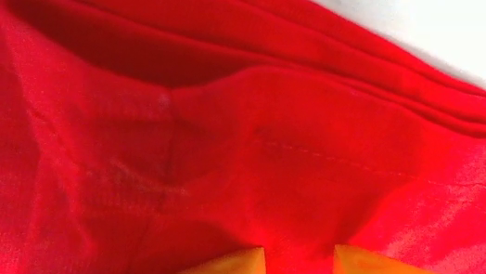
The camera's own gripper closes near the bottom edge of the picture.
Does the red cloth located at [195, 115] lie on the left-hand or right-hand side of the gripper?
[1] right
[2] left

2

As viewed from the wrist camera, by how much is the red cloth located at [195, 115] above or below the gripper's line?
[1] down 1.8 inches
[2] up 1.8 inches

2

